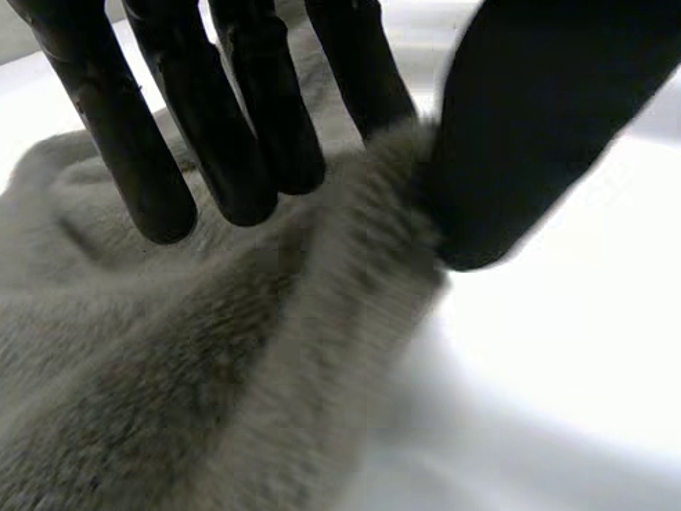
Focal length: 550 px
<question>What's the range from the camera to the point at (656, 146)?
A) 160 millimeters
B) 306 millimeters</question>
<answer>B) 306 millimeters</answer>
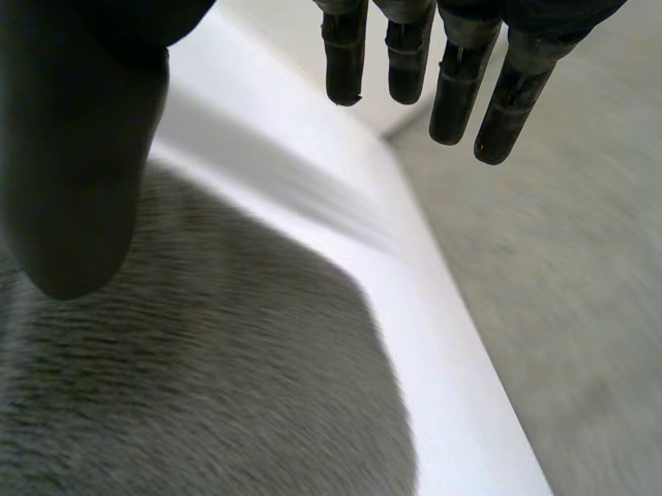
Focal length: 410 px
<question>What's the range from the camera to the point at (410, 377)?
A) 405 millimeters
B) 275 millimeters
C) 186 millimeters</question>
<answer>A) 405 millimeters</answer>
